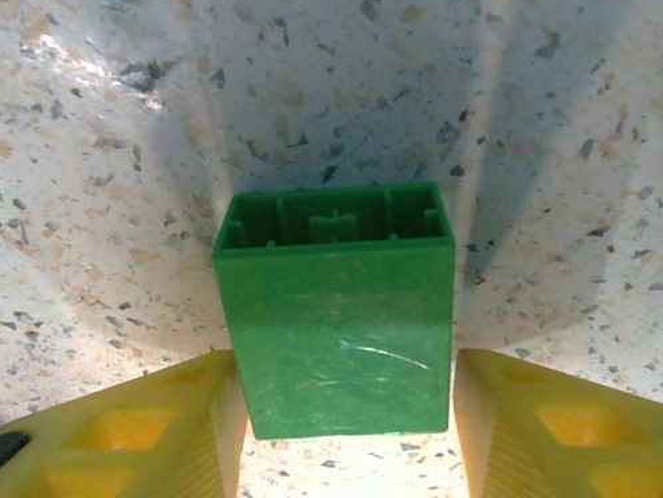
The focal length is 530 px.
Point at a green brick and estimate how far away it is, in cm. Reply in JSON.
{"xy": [336, 277], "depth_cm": 6.9}
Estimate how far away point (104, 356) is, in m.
0.097
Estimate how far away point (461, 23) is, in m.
0.068
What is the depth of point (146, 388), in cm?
7.4
